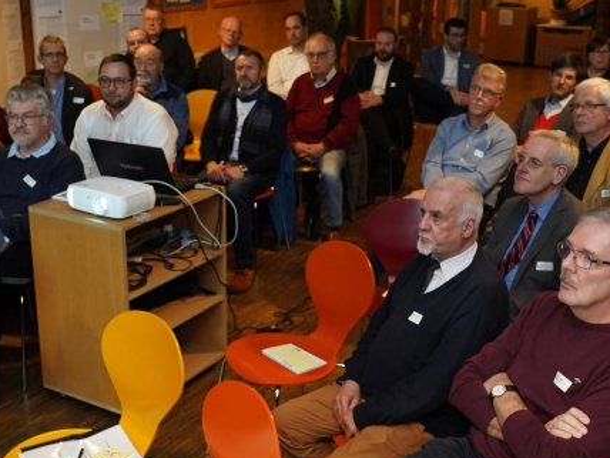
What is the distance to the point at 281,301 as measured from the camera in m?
5.29

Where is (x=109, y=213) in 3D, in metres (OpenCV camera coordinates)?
(-0.86, -0.07, 3.66)

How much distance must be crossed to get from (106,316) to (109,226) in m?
0.44

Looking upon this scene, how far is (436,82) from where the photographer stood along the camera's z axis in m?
7.58

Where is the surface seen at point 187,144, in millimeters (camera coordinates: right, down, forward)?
(-941, -674, 6695)

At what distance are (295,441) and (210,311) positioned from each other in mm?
1437

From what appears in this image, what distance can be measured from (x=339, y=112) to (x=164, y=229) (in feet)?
7.59

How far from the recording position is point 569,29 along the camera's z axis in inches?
560

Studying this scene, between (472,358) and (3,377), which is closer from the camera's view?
(472,358)

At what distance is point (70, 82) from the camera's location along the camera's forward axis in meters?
6.31

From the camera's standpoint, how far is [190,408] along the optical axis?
403 cm

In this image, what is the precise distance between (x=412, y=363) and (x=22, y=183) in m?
2.27

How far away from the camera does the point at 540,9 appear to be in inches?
599

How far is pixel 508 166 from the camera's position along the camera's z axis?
16.4ft

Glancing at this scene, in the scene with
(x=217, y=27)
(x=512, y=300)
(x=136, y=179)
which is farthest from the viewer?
(x=217, y=27)

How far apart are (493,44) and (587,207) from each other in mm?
11755

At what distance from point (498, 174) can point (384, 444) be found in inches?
102

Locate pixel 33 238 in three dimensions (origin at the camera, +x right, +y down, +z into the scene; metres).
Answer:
(-1.26, 0.05, 3.88)

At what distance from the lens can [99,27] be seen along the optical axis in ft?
26.0

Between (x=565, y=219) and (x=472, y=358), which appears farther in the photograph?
(x=565, y=219)

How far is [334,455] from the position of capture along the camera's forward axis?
2811mm

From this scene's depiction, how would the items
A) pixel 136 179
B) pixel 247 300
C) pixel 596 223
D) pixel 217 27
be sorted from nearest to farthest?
pixel 596 223 < pixel 136 179 < pixel 247 300 < pixel 217 27

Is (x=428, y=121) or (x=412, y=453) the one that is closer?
(x=412, y=453)
